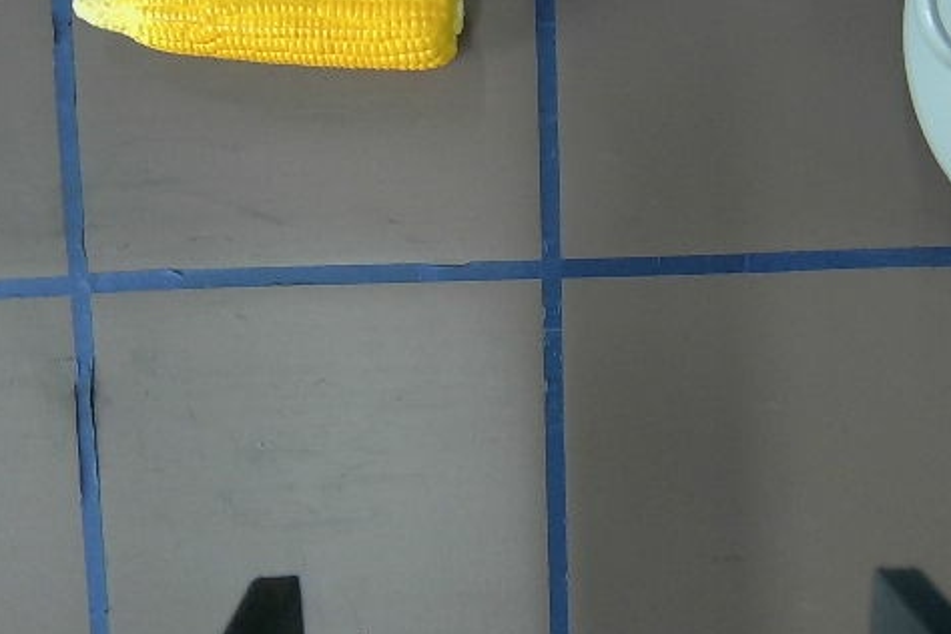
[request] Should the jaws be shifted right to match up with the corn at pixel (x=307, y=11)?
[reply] No.
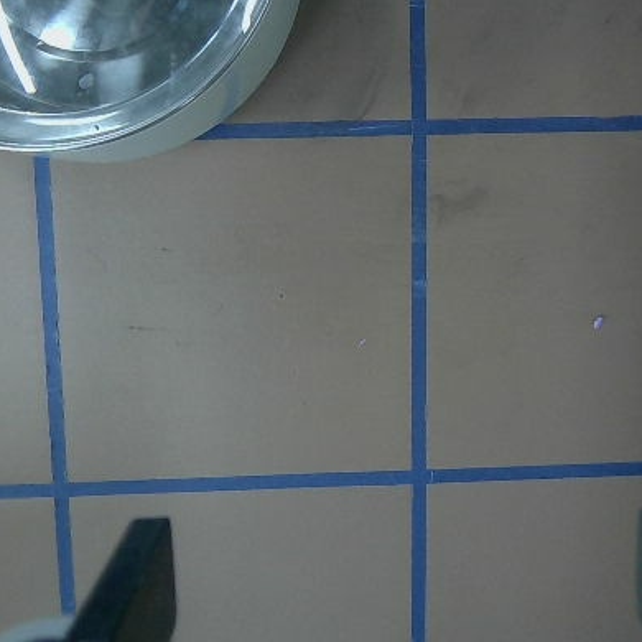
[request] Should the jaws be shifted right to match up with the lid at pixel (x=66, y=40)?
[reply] No.
